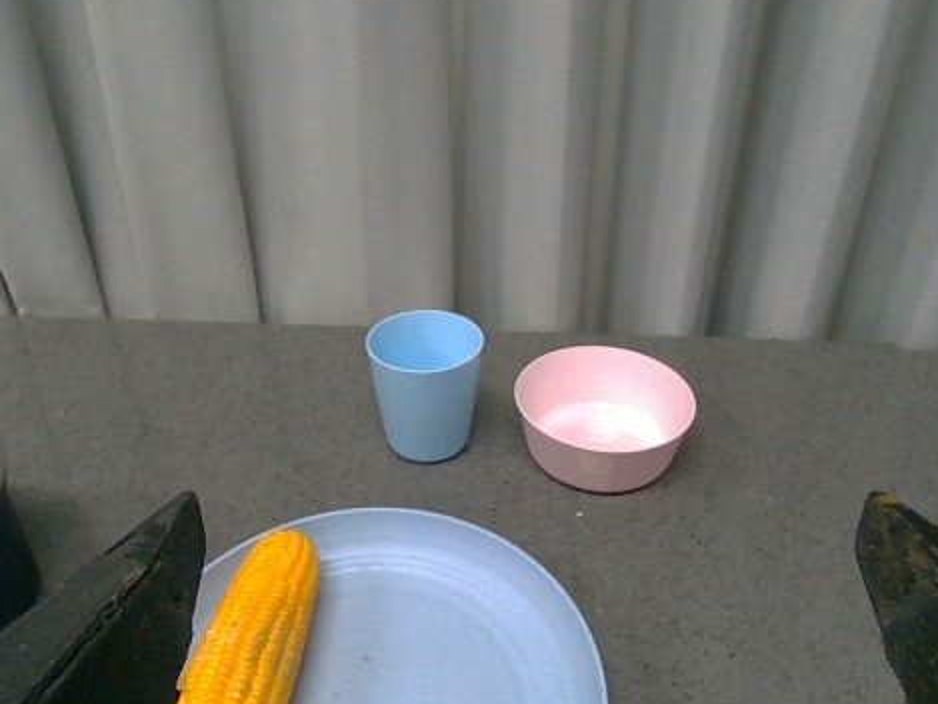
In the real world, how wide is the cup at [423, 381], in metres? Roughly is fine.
Approx. 0.07 m.
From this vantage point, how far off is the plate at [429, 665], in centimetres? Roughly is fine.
Approx. 40 cm.
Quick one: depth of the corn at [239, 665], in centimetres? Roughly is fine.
Approx. 35 cm.
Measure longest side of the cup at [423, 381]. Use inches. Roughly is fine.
Approx. 4 in.
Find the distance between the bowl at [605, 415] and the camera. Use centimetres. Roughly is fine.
Approx. 58 cm.
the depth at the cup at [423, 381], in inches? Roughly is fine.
Approx. 19 in.
